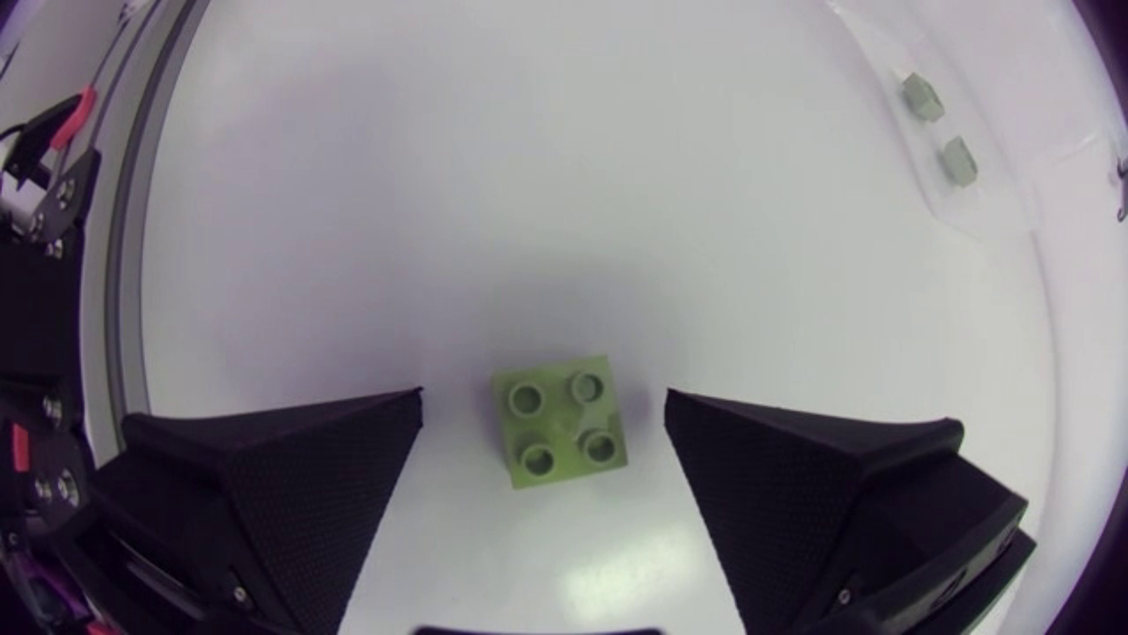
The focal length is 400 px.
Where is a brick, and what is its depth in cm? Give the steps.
Location: (563, 420)
Opposite edges: (502, 432), (620, 410)
Size in pixels = √((620 - 502)² + (432 - 410)²) = 120 px
True size ≈ 3.2 cm
Distance from the camera = focal length · true size / size in pixels = 400 · 3.2 / 120 = 10.7 cm
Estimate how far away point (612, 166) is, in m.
0.140
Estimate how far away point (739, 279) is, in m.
0.136
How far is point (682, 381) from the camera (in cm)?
12.5
